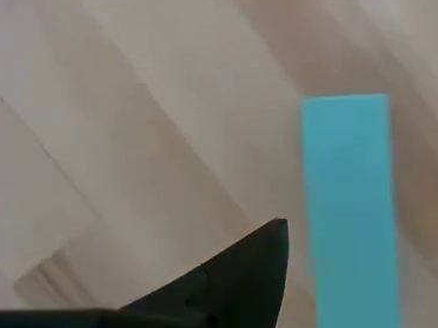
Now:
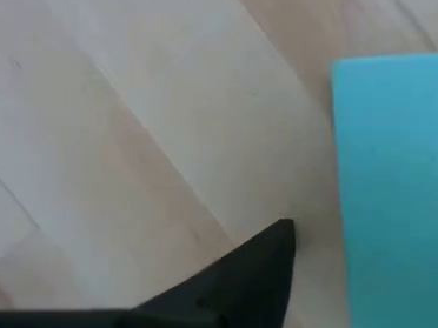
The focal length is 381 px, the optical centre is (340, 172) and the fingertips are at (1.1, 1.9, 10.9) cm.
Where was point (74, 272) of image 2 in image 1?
[126, 250]
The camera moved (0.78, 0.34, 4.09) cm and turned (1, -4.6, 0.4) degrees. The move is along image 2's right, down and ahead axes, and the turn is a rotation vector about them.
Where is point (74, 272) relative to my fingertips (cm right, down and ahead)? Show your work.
Same point in image 1: (126, 250)
Lens distortion: small
Corrected for the turn = (126, 250) rotated by (-1, 4.6, -0.4) degrees = (164, 255)
Shift in x = 164 - 74 = 90 px
Pixels from centre = 164 - 340 = -176 px
Depth = (focal length * move right - pixels from centre * move ahead) / shift = (381 * 0.78 - (-176) * 4.09) / 90 = (297.18 - (-719.84)) / 90 = 1017.02 / 90 = 11.3 cm
Right of the camera = (x - centre x) * depth / focal length = (74 - 340) * 11.3 / 381 = -7.9 cm
Down from the camera = (y - centre y) * depth / focal length = (272 - 172) * 11.3 / 381 = 3.0 cm
Offset = (right, down, depth) - fingertips = (-7.9, 3.0, 11.3) - (1.1, 1.9, 10.9) = (-9.0, 1.1, 0.4) cm
Between the fingers? no
